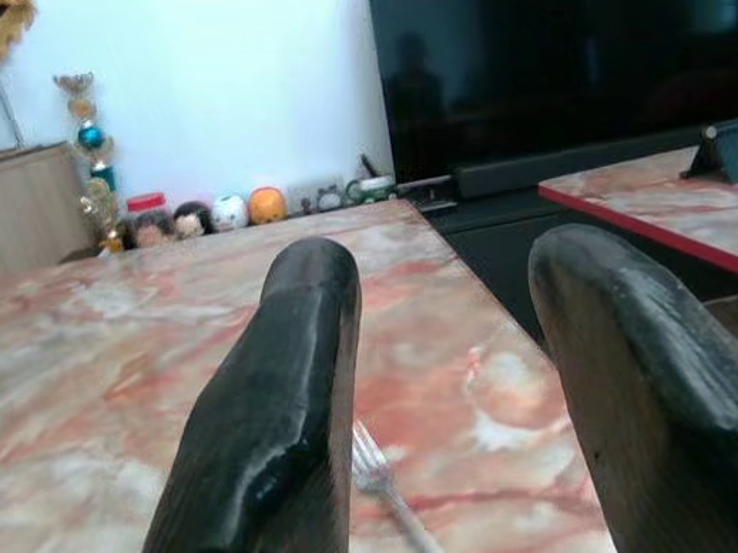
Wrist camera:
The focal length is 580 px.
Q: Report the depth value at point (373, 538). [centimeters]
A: around 30.1 cm
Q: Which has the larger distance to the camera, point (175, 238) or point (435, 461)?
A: point (175, 238)
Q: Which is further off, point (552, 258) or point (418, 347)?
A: point (418, 347)
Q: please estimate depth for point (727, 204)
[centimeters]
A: around 68.2 cm
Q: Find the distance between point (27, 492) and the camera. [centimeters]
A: around 39.1 cm
